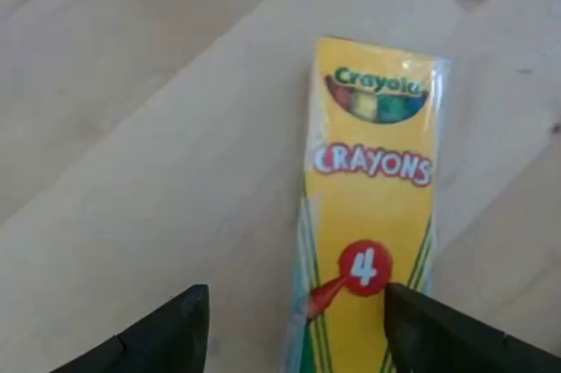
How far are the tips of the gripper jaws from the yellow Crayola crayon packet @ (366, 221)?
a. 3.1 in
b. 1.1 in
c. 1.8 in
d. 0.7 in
b. 1.1 in

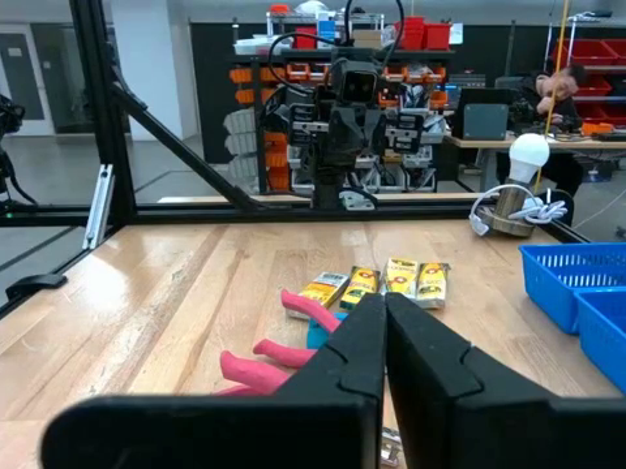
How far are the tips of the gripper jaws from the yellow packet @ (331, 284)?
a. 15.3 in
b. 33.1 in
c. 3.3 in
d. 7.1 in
a. 15.3 in

